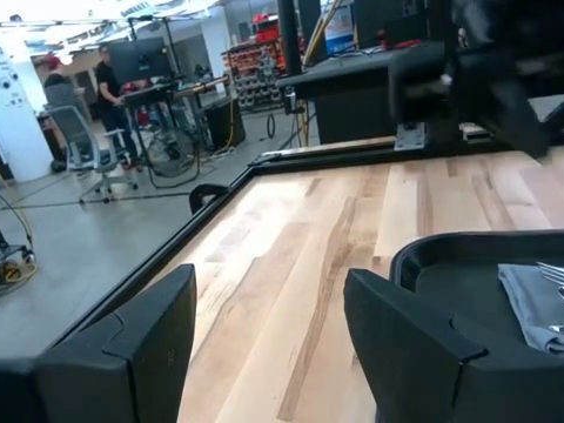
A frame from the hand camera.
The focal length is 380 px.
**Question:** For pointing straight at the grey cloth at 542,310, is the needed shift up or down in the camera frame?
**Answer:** down

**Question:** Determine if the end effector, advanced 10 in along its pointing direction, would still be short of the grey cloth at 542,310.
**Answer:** no

